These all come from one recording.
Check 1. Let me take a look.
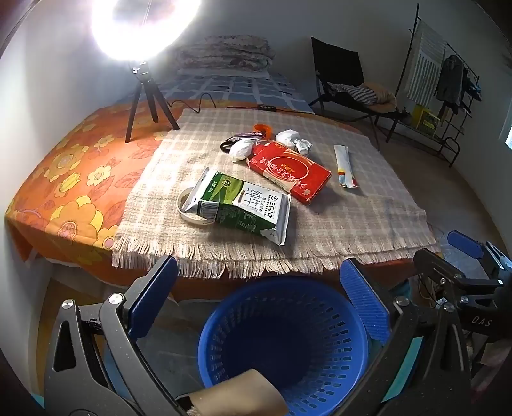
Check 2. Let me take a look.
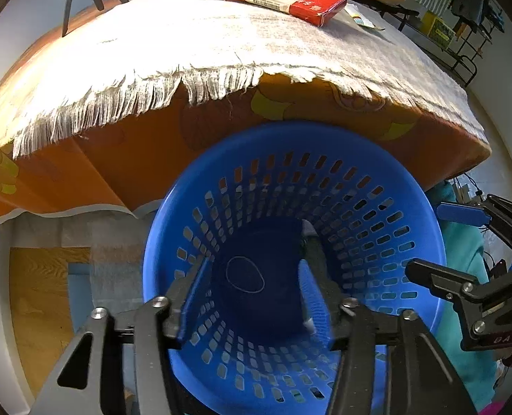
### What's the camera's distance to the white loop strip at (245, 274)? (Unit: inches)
12.7 in

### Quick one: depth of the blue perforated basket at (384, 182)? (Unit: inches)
7.2 in

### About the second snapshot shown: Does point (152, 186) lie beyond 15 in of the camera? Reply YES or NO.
NO

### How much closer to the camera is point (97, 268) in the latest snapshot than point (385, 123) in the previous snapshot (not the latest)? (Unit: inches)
55.8 in

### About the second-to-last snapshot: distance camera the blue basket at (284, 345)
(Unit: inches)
14.7 in

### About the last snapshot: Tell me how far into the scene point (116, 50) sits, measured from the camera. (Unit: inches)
4.5 in

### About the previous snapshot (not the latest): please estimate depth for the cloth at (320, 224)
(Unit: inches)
11.9 in

